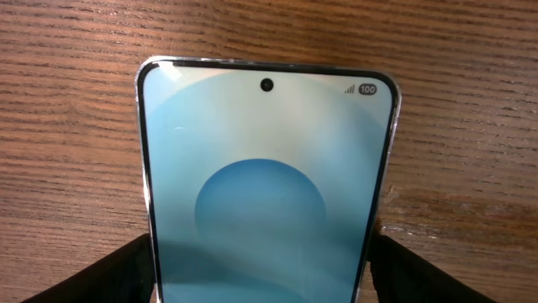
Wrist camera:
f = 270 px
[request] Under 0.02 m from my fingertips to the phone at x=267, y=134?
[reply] no
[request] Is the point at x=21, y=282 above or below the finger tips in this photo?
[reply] below
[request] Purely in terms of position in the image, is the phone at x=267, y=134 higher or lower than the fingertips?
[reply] higher
